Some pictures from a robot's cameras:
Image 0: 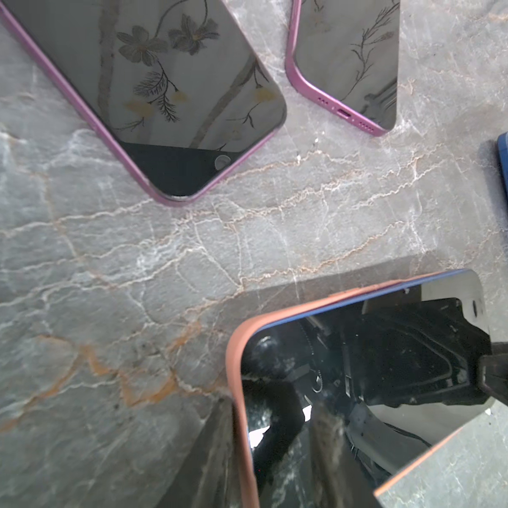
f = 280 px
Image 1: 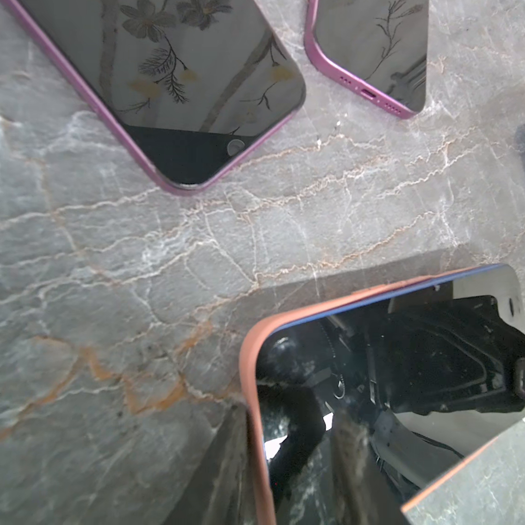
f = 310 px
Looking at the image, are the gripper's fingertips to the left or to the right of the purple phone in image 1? Left.
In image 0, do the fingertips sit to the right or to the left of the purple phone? Left.
